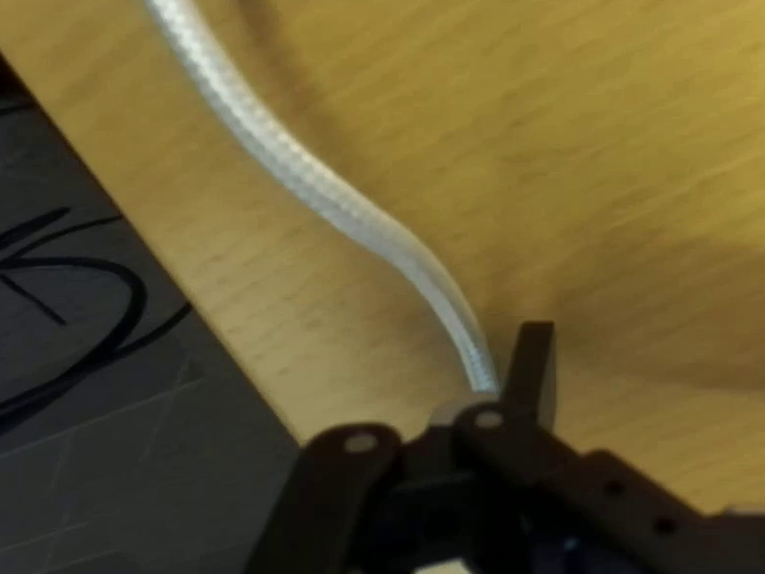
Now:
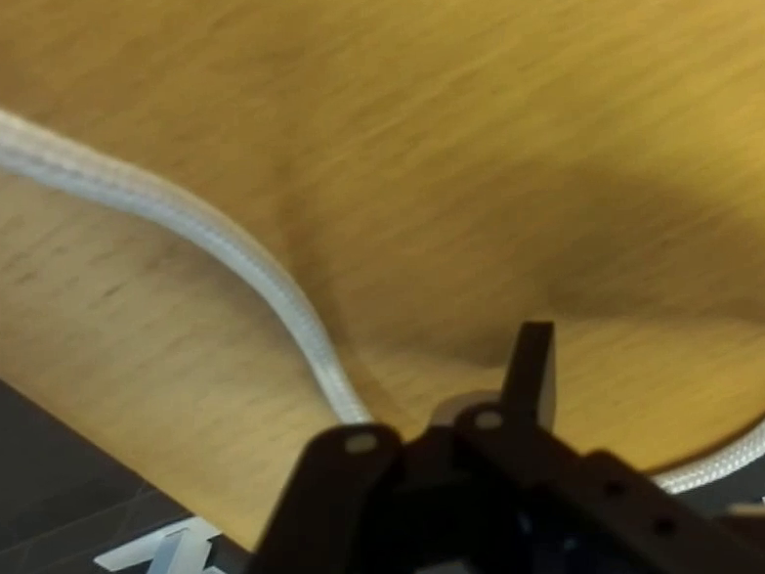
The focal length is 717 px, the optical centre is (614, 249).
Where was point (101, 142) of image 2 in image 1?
[402, 212]
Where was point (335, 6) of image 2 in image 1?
[608, 114]
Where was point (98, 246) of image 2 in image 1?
[377, 300]
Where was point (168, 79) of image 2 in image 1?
[465, 166]
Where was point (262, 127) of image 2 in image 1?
[528, 210]
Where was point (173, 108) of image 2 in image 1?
[463, 189]
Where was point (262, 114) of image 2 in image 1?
[531, 200]
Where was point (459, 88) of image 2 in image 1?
[699, 189]
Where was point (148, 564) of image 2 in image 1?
out of view
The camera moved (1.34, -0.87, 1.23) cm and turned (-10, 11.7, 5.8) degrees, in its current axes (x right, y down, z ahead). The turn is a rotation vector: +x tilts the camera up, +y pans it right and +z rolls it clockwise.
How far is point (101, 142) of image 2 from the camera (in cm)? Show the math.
Same point in image 1: (402, 212)
Lens distortion: small
Without the rotation = (402, 212) rotated by (10, -11.7, -5.8) degrees = (213, 107)
Parallax in x = 213 - 101 = 112 px
Pixels from centre = 213 - 614 = -401 px
Depth = (focal length × move right - pixels from centre × move ahead) / parallax = (717 × 1.34 - (-401) × 1.23) / 112 = (960.78 - (-493.23)) / 112 = 1454.01 / 112 = 13.0 cm
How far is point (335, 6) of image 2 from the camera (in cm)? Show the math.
Same point in image 1: (608, 114)
Lens distortion: small
Without the rotation = (608, 114) rotated by (10, -11.7, -5.8) degrees = (433, -18)
Parallax in x = 433 - 335 = 98 px
Pixels from centre = 433 - 614 = -181 px
Depth = (focal length × move right - pixels from centre × move ahead) / parallax = (717 × 1.34 - (-181) × 1.23) / 98 = (960.78 - (-222.63)) / 98 = 1183.41 / 98 = 12.1 cm
